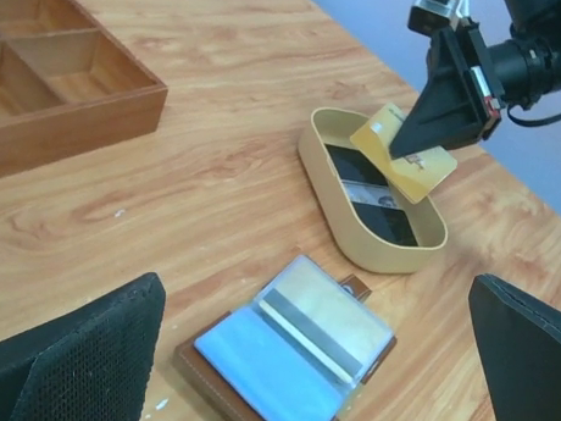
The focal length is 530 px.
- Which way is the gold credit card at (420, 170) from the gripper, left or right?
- right
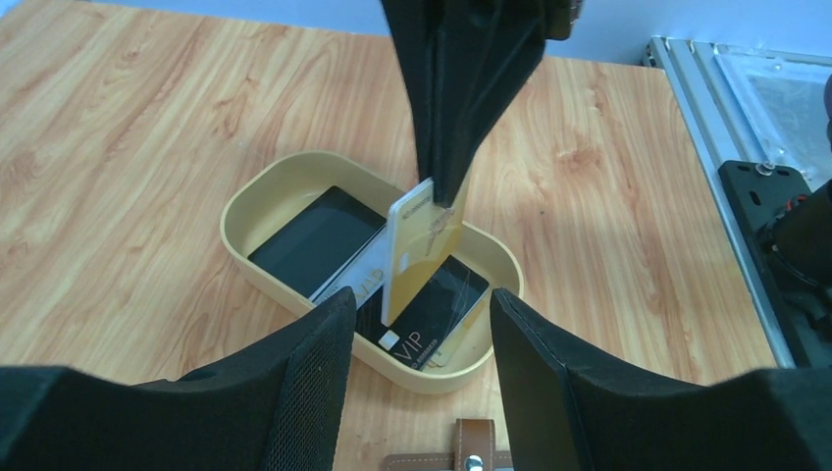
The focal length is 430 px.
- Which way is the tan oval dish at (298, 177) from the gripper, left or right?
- left
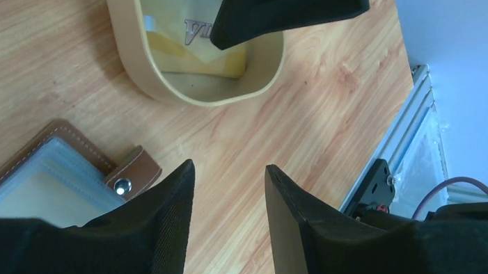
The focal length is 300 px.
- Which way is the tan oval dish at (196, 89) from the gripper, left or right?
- left
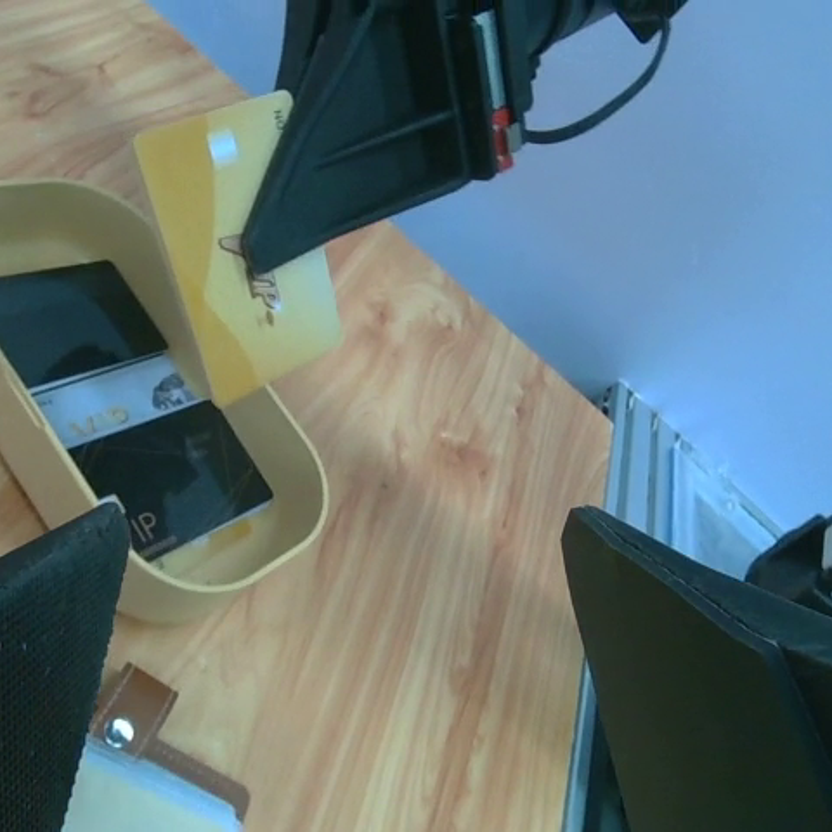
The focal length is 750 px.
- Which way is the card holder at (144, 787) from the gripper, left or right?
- left
